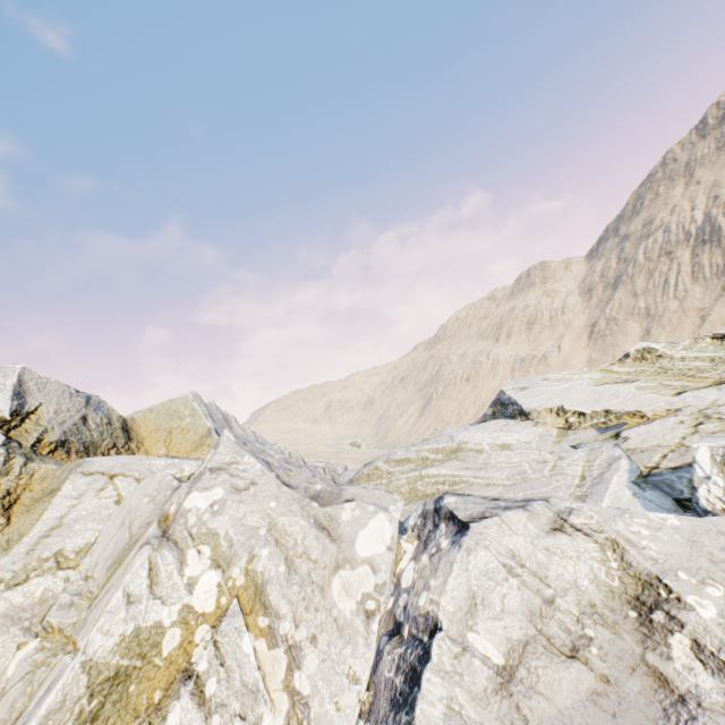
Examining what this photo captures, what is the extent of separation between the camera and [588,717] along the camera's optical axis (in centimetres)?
408

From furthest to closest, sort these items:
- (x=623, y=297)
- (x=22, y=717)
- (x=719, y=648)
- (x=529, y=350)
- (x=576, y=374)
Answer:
(x=529, y=350)
(x=623, y=297)
(x=576, y=374)
(x=22, y=717)
(x=719, y=648)

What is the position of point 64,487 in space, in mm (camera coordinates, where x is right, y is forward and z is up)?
(-8247, 10016, -3459)

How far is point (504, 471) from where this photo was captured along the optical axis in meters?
11.7

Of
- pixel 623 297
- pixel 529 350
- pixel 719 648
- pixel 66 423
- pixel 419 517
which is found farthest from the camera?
pixel 529 350

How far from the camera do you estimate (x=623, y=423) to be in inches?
471

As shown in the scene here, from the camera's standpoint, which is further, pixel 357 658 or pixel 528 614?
pixel 528 614

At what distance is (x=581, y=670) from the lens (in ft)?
14.4

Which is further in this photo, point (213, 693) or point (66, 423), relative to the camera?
point (66, 423)

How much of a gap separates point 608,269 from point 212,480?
83122 mm

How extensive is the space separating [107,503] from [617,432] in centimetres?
1516

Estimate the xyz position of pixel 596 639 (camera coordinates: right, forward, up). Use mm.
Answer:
(2959, 4586, -3504)

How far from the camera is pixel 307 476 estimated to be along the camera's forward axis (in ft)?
26.4

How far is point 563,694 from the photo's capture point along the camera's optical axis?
13.9 feet

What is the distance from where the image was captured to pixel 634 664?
4375 millimetres

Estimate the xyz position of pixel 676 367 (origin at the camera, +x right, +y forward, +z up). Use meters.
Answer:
(11.92, 13.74, -0.19)

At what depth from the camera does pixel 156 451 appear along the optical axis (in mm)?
16109

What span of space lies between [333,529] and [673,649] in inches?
181

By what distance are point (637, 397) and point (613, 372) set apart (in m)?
3.10

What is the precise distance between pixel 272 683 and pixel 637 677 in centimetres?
443

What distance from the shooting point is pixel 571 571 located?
5.17 metres

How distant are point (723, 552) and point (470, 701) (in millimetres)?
4102
